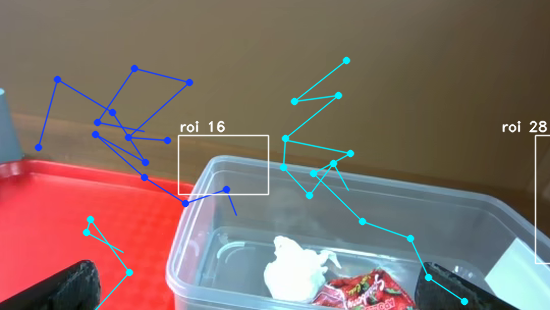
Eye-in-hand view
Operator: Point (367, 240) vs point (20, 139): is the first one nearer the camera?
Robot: yes
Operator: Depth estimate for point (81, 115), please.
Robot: 60.2 centimeters
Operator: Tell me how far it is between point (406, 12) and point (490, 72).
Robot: 17.4 centimeters
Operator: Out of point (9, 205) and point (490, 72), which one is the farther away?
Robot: point (490, 72)
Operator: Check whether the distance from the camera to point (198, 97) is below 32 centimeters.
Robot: no
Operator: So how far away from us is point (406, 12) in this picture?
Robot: 52.1 centimeters
